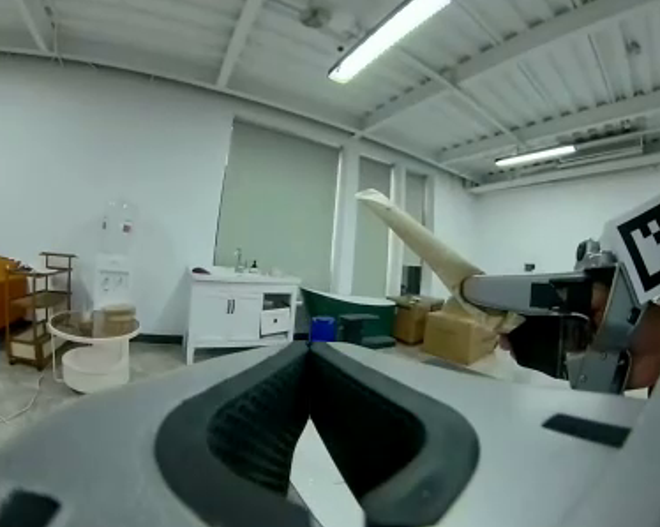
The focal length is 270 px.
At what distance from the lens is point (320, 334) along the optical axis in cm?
56.1

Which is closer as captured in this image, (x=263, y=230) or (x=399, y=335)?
(x=263, y=230)

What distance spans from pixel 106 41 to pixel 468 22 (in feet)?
11.12

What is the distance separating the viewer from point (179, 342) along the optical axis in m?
2.54

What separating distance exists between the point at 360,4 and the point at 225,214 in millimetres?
2391

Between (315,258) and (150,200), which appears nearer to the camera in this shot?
(150,200)

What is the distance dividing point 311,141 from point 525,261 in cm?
427.6

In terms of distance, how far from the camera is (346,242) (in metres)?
3.58

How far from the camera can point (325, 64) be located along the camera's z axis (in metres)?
2.17

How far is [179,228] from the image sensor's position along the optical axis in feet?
8.03

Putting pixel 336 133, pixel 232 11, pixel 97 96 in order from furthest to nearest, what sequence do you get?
pixel 336 133
pixel 97 96
pixel 232 11

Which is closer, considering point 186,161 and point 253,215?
point 186,161

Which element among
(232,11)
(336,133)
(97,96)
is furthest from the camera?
(336,133)

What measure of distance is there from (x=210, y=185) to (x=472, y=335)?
10.514 feet

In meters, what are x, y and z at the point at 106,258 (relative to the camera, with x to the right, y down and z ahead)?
(-1.792, 0.026, 1.751)

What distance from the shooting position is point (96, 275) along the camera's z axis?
1.69 meters

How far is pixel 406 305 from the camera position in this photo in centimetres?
335.7

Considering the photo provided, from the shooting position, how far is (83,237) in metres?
1.94

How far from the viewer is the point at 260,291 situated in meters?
2.47

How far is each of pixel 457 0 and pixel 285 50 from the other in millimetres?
1561

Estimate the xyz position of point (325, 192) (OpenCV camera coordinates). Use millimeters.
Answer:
(-52, -938, 3453)

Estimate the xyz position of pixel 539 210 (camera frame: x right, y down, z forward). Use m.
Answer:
(3.758, -0.797, 4.096)

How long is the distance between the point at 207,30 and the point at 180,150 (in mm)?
1239
